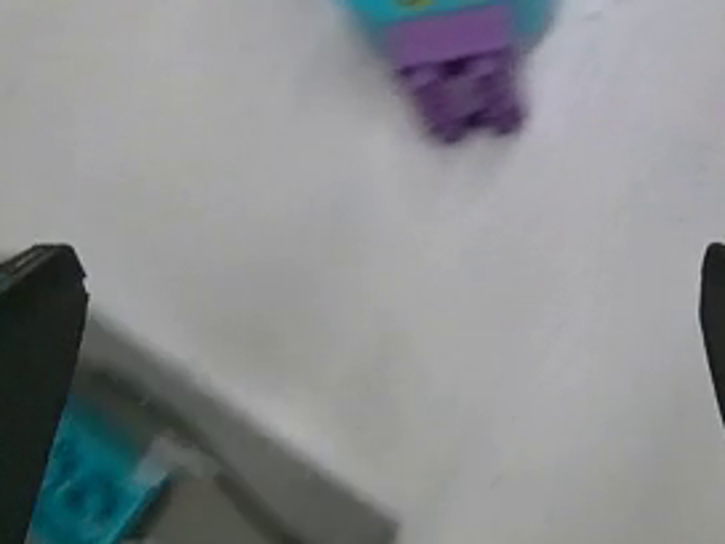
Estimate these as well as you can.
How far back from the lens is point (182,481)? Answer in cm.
Approx. 33.5 cm.
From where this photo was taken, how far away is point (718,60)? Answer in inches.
Approx. 11.7 in.
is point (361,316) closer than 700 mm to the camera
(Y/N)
Y.
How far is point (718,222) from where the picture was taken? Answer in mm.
Approx. 300 mm.
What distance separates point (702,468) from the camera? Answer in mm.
Approx. 305 mm.
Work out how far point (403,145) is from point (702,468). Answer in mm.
Approx. 129 mm.
